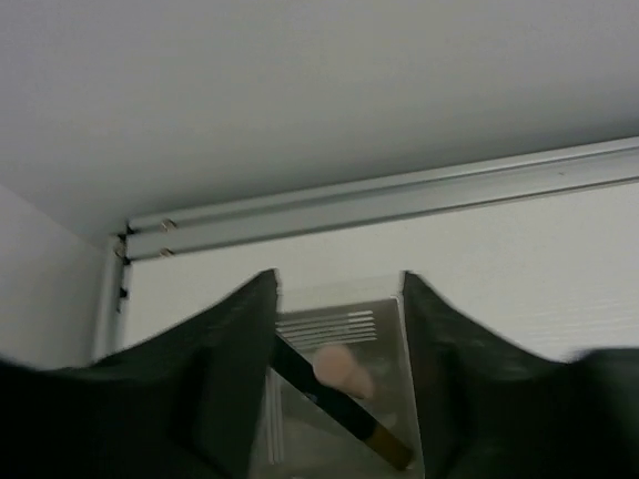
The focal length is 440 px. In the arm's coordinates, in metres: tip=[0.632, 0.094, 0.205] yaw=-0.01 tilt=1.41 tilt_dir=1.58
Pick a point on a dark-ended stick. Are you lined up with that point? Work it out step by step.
Dark-ended stick: pixel (290, 364)
Where the gripper would land if lowered vertically: (375, 372)
Offset right in the image ≈ -0.034 m
Offset up in the image ≈ -0.011 m
Image right, in the arm's axes = (cos(yaw), sin(yaw)) = (cos(-0.01), sin(-0.01)) = (1.000, -0.010)
Image up, in the arm's axes = (-sin(yaw), cos(yaw)) = (0.010, 1.000)
Move = offset right * image right + offset up * image up = -0.034 * (1.000, -0.010) + (-0.011) * (0.010, 1.000) = (-0.034, -0.011) m
Goal = tip + move = (0.632, 0.094) + (-0.034, -0.011) = (0.598, 0.083) m
Distance to move = sqrt((-0.034)^2 + (-0.011)^2) = 0.036 m
Lined up (within 0.02 m)? 0.036 >= 0.02, so no
